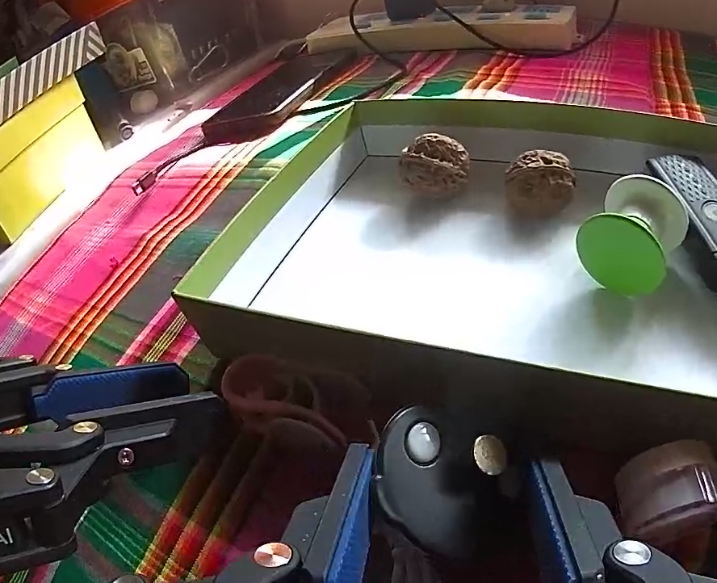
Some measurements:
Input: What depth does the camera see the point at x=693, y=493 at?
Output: roughly 8.4 centimeters
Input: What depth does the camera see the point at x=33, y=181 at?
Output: roughly 39.0 centimeters
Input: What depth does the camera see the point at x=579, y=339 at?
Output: roughly 15.1 centimeters
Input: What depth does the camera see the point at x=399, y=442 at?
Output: roughly 11.5 centimeters
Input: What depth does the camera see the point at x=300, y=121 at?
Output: roughly 34.3 centimeters
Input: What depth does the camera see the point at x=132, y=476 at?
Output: roughly 16.3 centimeters
